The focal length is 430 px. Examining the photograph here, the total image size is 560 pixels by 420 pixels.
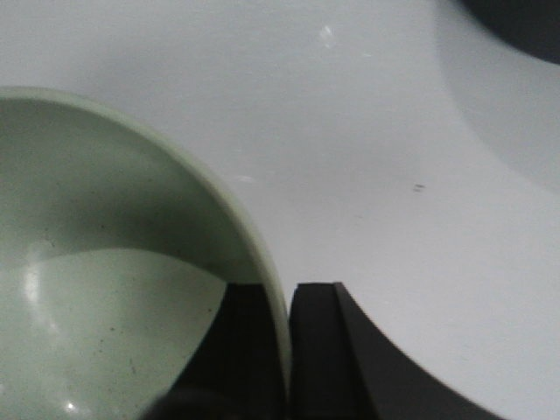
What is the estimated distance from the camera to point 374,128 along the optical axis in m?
0.232

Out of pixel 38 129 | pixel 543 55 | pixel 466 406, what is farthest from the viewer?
pixel 543 55

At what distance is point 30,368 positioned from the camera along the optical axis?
151 millimetres

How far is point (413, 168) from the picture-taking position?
0.756 feet

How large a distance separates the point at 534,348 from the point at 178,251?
190 millimetres

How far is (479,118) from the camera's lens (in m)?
0.229

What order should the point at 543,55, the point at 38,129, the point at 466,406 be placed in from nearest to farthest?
the point at 466,406 < the point at 38,129 < the point at 543,55

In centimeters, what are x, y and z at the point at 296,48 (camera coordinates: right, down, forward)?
(1.0, -8.3, 23.6)

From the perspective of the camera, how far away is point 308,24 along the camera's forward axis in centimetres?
23.6

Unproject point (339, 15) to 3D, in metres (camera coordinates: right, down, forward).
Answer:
(0.034, -0.100, 0.235)

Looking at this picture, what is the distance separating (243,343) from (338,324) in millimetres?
22

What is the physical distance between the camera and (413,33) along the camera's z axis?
0.762 feet

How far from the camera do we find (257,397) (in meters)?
0.073

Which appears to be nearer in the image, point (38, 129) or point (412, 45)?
point (38, 129)

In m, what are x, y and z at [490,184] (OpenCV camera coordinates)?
(0.112, -0.008, 0.228)

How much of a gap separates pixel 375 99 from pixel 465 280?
0.350ft

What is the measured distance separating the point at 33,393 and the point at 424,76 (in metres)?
0.225

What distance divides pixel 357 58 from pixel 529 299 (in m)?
0.155

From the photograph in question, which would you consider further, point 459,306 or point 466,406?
point 459,306

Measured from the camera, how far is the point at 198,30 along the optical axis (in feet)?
0.788

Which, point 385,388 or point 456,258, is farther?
point 456,258

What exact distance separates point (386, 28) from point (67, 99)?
7.09 inches

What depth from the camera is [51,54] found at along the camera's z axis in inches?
9.67
